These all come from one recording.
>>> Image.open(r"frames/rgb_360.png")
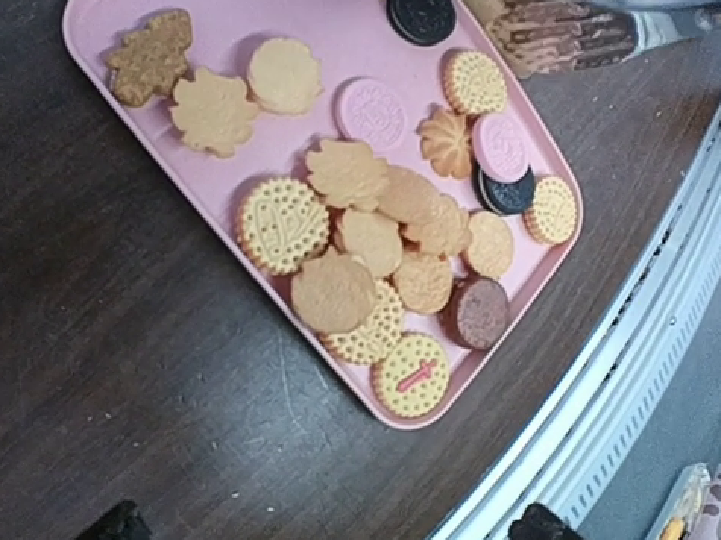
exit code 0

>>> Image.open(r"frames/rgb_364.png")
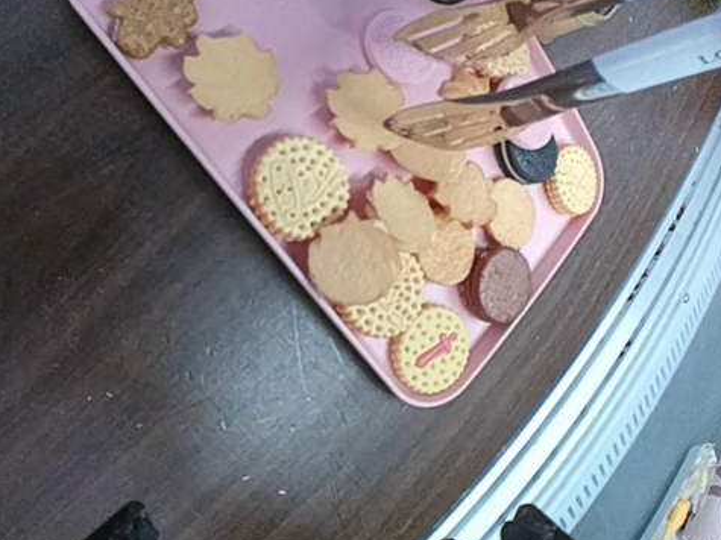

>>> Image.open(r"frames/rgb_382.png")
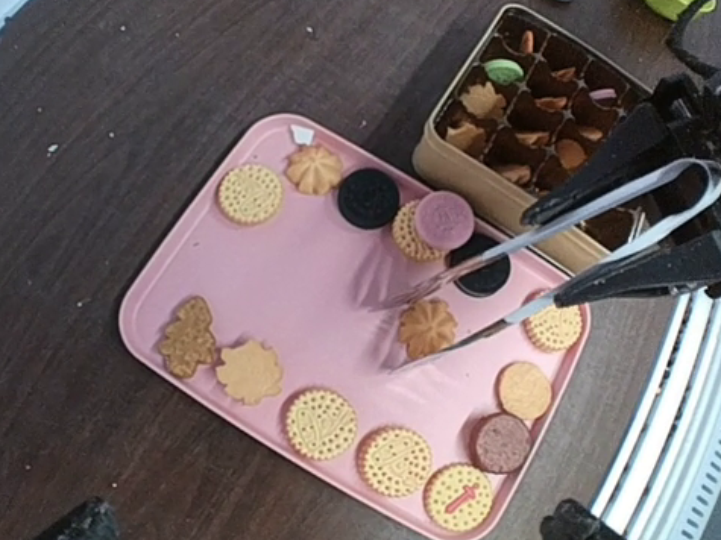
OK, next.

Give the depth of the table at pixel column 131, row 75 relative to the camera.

about 39.8 cm

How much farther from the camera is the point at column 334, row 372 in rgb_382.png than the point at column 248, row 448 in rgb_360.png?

9.7 cm

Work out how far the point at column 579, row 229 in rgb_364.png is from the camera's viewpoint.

about 32.0 cm

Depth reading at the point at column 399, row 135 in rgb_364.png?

about 24.2 cm

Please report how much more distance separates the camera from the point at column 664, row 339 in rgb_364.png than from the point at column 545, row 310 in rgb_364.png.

about 7.8 cm

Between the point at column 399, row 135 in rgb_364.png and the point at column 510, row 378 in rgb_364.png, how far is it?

about 17.1 cm

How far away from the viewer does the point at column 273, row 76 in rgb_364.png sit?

about 21.5 cm

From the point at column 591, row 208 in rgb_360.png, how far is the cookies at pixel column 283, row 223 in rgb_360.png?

about 25.7 cm

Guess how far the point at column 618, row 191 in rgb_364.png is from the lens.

about 36.3 cm

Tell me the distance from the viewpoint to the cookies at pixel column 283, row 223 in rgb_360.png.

about 24.5 cm

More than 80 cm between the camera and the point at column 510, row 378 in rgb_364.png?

no

